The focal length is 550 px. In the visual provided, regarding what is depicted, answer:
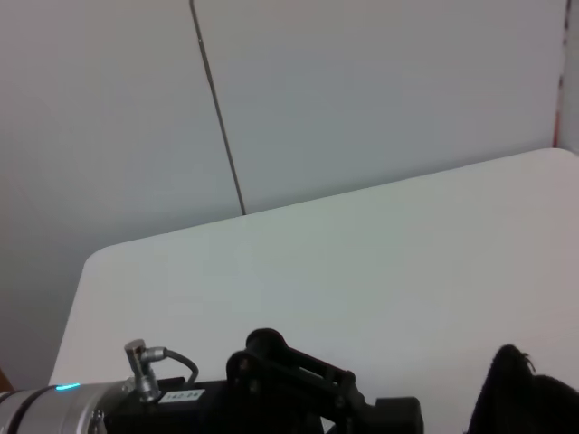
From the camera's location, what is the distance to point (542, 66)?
1.970ft

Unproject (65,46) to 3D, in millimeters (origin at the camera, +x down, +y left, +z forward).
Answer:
(-164, 218, 525)

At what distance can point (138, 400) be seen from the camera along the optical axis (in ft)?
0.851

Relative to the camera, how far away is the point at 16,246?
63.1 centimetres

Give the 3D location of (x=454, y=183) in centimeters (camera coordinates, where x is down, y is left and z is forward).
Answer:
(-4.0, -18.0, 62.3)

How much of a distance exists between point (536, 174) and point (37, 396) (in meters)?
0.533

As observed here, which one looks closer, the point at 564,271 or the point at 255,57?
the point at 564,271

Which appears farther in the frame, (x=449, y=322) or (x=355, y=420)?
(x=449, y=322)

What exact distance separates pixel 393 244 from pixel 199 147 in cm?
23.0

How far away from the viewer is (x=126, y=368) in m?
0.459

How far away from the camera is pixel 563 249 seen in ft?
1.633

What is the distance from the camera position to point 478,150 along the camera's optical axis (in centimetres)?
64.4

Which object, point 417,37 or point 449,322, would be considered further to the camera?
point 417,37

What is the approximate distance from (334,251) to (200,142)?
0.187 meters

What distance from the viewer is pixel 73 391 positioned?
0.275m

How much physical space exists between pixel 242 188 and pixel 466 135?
0.867ft

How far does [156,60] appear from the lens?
1.774ft
